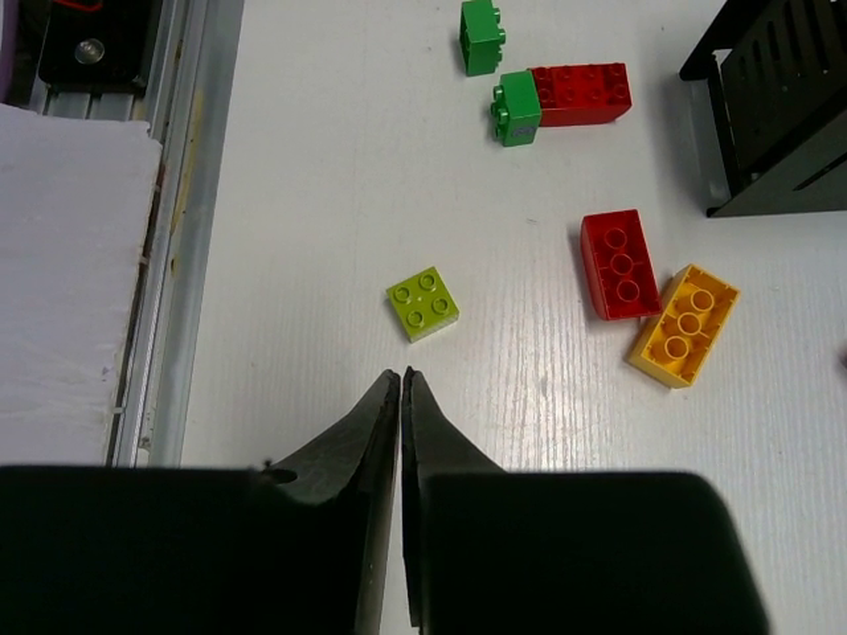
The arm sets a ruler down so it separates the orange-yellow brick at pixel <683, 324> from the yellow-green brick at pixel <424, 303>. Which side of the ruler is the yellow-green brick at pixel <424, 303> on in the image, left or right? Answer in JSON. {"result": "left"}
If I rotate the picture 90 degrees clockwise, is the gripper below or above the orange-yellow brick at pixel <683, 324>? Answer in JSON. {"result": "above"}
